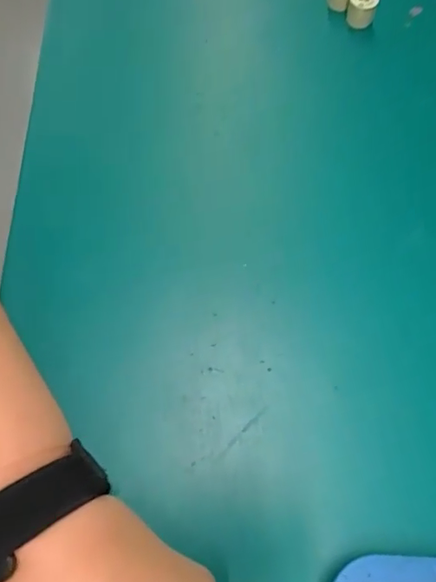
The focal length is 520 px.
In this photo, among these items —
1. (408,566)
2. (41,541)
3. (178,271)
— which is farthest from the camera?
(178,271)

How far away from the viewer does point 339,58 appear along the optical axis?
40.4 cm

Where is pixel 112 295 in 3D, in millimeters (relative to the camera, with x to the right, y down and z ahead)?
(-125, 5, 612)

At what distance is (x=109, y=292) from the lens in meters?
0.61

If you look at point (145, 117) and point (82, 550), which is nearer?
point (82, 550)

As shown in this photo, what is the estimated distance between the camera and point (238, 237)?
1.808ft

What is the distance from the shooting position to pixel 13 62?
116.6 cm

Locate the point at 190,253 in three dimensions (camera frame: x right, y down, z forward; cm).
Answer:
(-3.1, -4.2, 58.6)

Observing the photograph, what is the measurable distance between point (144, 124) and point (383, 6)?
22.8 centimetres

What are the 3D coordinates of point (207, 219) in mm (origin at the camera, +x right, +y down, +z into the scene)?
(-11, -75, 551)

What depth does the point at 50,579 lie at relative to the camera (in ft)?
0.58

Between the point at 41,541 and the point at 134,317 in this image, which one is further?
the point at 134,317

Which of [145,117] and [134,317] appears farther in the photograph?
[134,317]

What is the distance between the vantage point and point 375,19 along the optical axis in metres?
0.39

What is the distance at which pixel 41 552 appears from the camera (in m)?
0.18

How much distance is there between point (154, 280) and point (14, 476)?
418mm

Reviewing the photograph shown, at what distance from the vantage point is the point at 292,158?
19.45 inches

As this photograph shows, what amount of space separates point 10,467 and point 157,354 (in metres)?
0.43

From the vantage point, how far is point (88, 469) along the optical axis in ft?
0.69

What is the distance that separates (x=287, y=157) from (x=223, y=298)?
0.18 meters

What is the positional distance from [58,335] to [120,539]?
443 millimetres

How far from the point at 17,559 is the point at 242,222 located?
0.41 m

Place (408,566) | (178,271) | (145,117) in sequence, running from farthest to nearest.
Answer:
(178,271) > (145,117) > (408,566)
